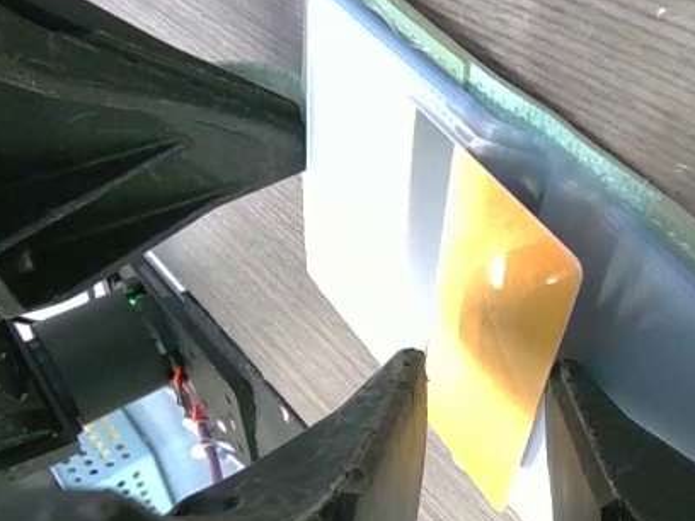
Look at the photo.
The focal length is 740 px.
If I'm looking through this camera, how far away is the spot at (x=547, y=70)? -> approx. 12.5 cm
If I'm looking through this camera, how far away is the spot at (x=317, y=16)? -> approx. 16.5 cm
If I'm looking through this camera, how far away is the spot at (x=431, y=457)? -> approx. 23.4 cm
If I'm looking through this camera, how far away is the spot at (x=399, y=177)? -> approx. 16.5 cm
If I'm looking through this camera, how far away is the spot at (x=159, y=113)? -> approx. 17.0 cm
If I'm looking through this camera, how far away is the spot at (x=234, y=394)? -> approx. 37.8 cm
